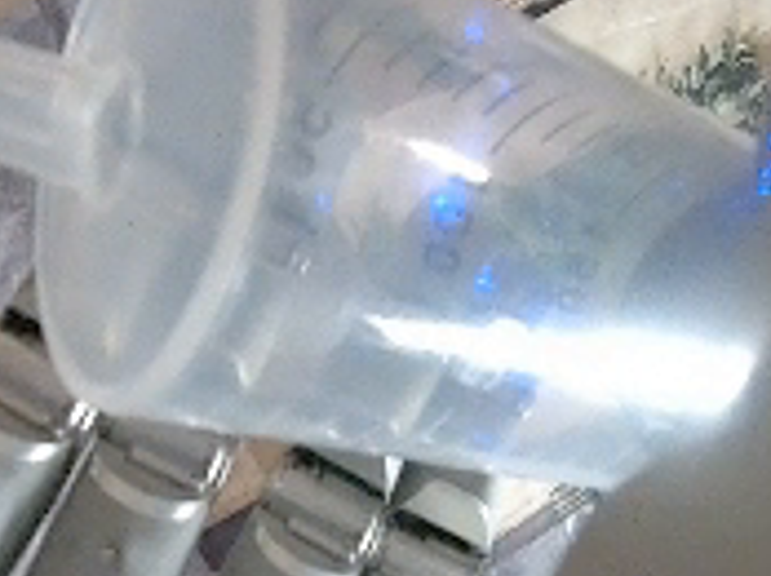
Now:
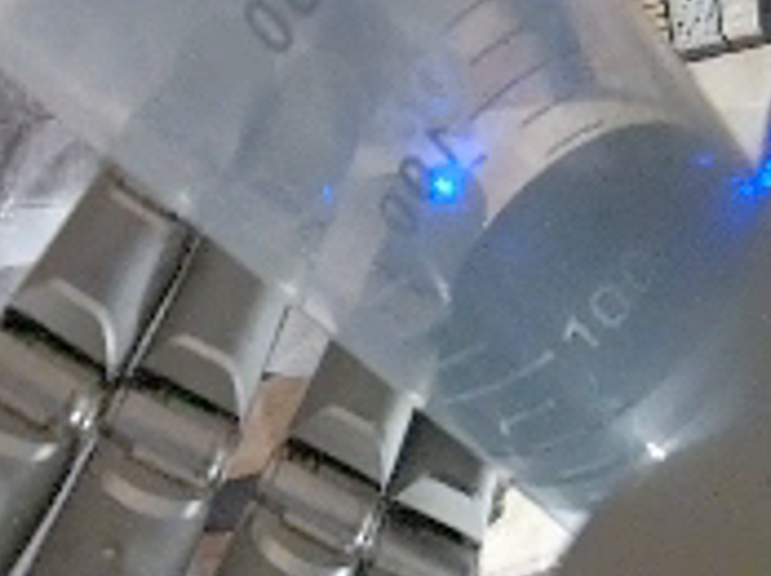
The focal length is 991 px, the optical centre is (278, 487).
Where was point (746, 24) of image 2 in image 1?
out of view
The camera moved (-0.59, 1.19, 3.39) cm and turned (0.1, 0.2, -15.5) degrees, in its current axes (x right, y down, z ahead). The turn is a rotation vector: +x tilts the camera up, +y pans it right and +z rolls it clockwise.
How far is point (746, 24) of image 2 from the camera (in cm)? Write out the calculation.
Match in image 1: out of view, so can't triangulate
Depth by eye: about 58.0 cm
